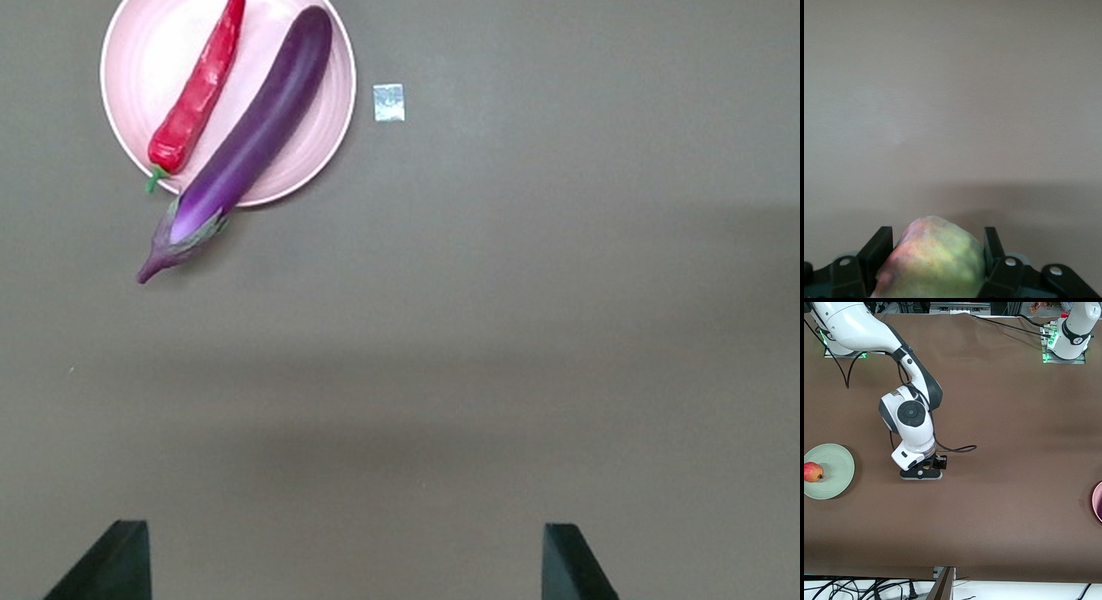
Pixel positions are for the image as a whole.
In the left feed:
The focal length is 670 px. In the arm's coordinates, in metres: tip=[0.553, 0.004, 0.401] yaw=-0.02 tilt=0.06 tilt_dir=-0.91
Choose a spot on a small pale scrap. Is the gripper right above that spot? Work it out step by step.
Small pale scrap: pixel (387, 100)
Where the gripper would land: (360, 294)
Gap right in the image ≈ 0.026 m
Gap up in the image ≈ 0.161 m
Image right, in the arm's axes = (cos(yaw), sin(yaw)) = (cos(-0.02), sin(-0.02)) = (1.000, -0.020)
Image up, in the arm's axes = (-sin(yaw), cos(yaw)) = (0.020, 1.000)
Move = gap right * image right + gap up * image up = 0.026 * (1.000, -0.020) + 0.161 * (0.020, 1.000) = (0.029, 0.160) m
New position = tip + move = (0.553, 0.004) + (0.029, 0.160) = (0.582, 0.164) m
Distance to move = sqrt(0.029^2 + 0.160^2) = 0.163 m
Lined up (within 0.02 m)? 0.163 >= 0.02, so no
